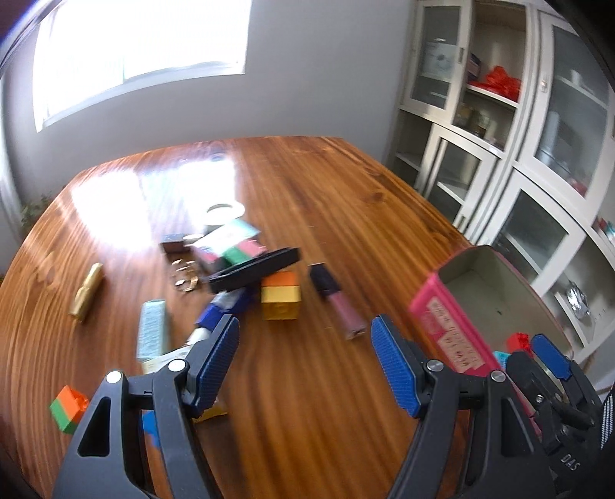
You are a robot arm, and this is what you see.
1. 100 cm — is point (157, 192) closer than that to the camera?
Yes
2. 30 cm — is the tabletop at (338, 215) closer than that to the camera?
No
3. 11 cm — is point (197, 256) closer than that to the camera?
No
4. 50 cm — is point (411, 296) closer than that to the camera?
Yes
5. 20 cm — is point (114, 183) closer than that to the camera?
No
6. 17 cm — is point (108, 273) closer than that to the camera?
No
